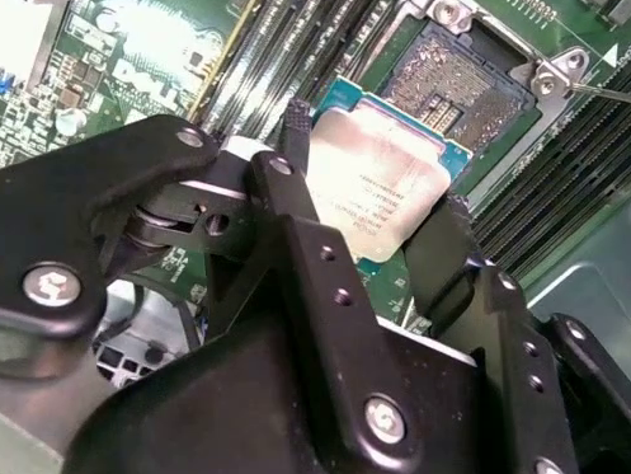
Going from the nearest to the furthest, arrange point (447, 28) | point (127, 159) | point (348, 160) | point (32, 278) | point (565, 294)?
1. point (32, 278)
2. point (127, 159)
3. point (348, 160)
4. point (447, 28)
5. point (565, 294)

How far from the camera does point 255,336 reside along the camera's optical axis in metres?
0.073

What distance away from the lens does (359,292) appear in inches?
3.17

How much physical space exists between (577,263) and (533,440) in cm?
17.0

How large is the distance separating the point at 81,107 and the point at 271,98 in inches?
3.03

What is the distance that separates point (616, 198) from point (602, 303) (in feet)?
0.145

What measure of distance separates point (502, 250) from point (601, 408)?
0.132 metres

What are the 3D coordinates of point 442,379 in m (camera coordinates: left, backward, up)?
(-0.021, -0.085, -0.024)

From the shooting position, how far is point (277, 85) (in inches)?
7.35

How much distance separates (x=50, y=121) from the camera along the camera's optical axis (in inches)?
8.02

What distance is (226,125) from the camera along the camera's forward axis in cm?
19.6

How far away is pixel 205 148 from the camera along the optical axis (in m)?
0.105

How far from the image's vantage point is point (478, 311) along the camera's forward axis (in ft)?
0.361

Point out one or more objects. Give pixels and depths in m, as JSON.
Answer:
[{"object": "open motherboard socket", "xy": [464, 88], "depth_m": 0.183}, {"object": "cpu", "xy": [384, 193], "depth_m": 0.145}]

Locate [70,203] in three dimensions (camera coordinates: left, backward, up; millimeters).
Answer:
(36, -74, 5)

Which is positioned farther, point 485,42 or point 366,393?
point 485,42

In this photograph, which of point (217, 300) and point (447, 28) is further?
point (447, 28)

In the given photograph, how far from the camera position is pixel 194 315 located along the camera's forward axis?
0.246 metres
